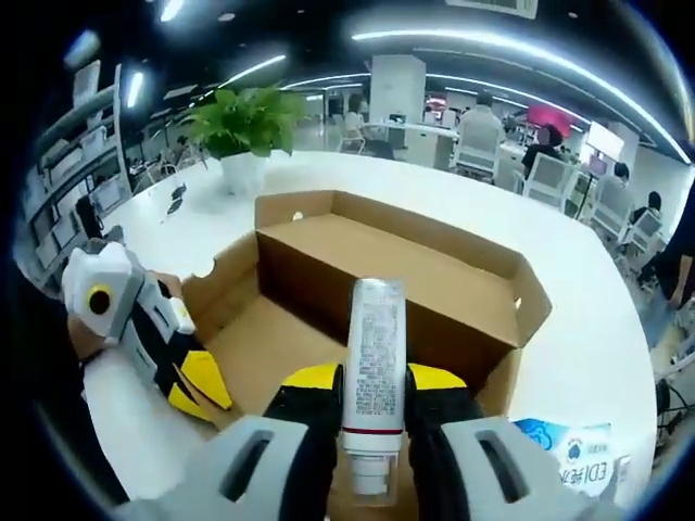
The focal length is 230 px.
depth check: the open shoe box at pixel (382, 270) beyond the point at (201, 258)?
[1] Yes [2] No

2

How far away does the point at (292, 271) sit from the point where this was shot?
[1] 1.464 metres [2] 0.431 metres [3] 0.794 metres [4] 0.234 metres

4

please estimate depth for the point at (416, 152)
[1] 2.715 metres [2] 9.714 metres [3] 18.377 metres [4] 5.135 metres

1

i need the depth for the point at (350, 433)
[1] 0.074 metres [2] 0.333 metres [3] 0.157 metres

1

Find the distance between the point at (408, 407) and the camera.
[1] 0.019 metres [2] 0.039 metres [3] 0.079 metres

3

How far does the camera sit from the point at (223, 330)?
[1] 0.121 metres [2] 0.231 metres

2

